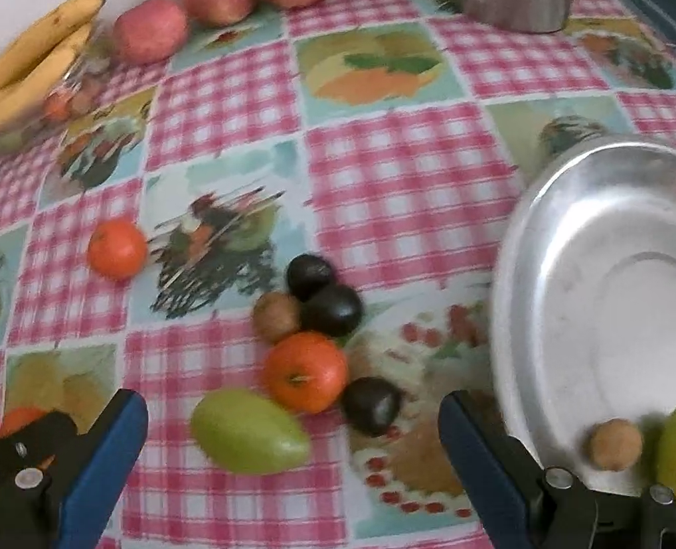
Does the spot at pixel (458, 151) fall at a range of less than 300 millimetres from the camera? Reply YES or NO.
YES

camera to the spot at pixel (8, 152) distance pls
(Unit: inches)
13.0 inches

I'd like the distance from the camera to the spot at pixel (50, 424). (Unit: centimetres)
14.0 centimetres

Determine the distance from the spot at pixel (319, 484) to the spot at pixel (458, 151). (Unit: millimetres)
201 millimetres

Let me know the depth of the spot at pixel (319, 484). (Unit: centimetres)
16.9 centimetres

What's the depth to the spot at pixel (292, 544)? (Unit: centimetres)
15.7 centimetres

